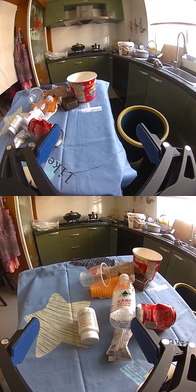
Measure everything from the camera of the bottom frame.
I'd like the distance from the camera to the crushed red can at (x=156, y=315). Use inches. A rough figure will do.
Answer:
9 in, roughly.
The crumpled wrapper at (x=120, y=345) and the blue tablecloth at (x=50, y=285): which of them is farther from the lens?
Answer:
I'd go with the blue tablecloth.
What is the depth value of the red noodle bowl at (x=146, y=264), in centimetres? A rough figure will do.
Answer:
It's 37 cm away.
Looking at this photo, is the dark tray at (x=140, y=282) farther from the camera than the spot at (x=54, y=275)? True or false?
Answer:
False
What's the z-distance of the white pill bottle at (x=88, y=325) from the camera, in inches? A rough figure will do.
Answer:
Maybe 9 in.
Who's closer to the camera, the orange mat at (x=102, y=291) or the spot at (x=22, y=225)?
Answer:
I'd say the orange mat at (x=102, y=291).
